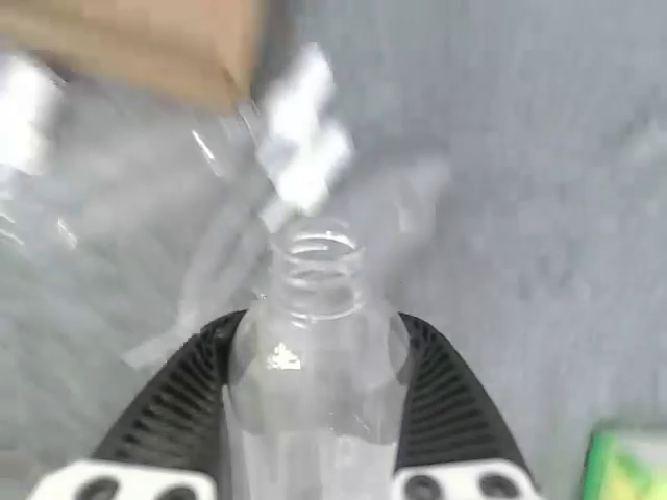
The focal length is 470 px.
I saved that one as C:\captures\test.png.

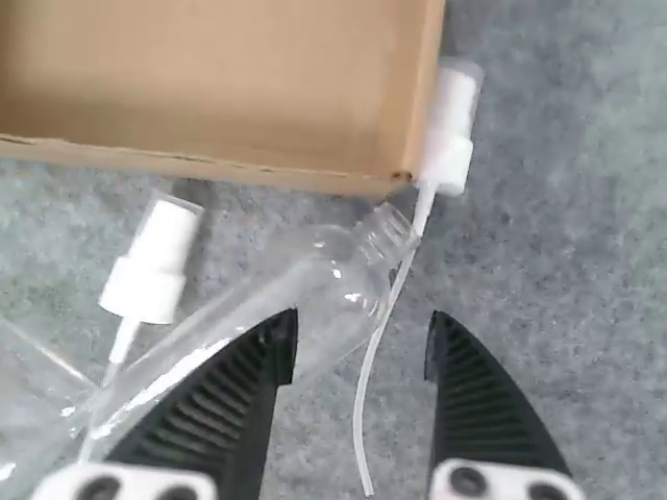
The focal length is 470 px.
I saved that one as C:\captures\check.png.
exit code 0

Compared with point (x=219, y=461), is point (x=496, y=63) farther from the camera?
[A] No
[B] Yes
B
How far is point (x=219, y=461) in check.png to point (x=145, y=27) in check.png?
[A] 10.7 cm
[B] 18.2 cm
B
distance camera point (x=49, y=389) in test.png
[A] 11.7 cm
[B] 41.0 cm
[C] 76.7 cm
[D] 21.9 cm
D
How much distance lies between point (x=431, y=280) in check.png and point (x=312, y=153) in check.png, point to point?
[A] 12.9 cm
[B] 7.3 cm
B
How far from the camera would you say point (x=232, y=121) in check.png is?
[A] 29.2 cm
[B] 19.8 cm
B
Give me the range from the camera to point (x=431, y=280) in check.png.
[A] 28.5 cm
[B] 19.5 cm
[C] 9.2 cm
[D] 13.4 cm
B
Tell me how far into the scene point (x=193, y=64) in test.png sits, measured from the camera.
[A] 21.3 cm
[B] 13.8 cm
A
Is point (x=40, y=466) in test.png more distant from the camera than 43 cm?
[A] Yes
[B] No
B
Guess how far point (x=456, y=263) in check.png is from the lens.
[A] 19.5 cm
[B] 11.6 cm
A
